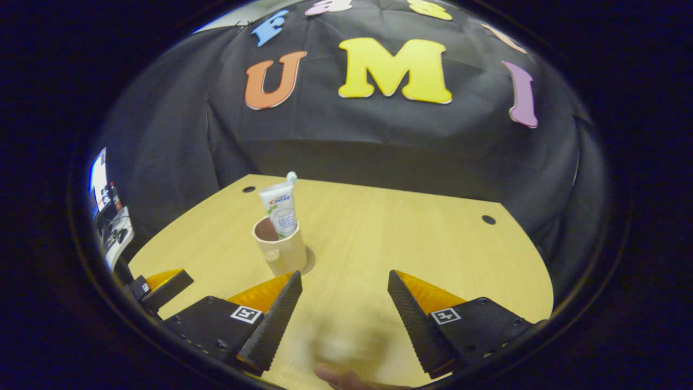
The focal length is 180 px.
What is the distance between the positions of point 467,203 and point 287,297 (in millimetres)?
626

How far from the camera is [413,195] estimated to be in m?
0.566

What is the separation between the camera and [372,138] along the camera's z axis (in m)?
0.465

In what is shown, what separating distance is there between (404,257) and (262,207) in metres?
0.423

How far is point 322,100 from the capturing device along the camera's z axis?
0.452 m

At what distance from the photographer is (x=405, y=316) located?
89 mm

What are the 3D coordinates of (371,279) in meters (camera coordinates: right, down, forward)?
(0.040, 0.156, 0.271)

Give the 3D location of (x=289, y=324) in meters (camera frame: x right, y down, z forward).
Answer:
(-0.086, 0.206, 0.179)

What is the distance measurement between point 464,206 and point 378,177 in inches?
12.69

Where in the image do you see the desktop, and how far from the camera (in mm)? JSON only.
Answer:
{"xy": [411, 238], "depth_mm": 370}

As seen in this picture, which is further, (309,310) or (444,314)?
(309,310)

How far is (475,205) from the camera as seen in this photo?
50.3cm

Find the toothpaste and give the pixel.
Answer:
[280, 208]

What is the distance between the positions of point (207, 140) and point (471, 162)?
3.660 ft

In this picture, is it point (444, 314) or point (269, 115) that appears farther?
point (269, 115)

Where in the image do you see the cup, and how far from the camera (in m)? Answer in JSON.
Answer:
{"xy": [279, 250], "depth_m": 0.230}

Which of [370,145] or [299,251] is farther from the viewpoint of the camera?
[370,145]

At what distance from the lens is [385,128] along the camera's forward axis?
443mm

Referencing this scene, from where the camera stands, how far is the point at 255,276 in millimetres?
258

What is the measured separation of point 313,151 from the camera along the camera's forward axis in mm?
532
